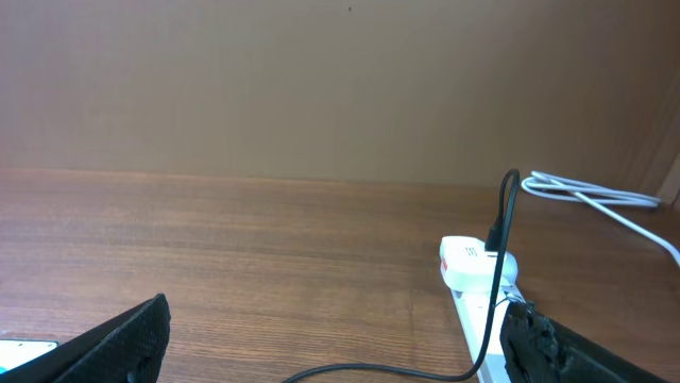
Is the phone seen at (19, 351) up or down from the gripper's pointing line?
down
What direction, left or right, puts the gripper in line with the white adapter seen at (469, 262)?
right
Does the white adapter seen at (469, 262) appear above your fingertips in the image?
yes
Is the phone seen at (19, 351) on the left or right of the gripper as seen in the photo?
left
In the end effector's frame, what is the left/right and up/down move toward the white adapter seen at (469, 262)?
12.8 cm to the right, then 13.2 cm down
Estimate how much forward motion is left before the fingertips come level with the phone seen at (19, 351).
13.7 cm
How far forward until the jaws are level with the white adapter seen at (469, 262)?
20.6 cm
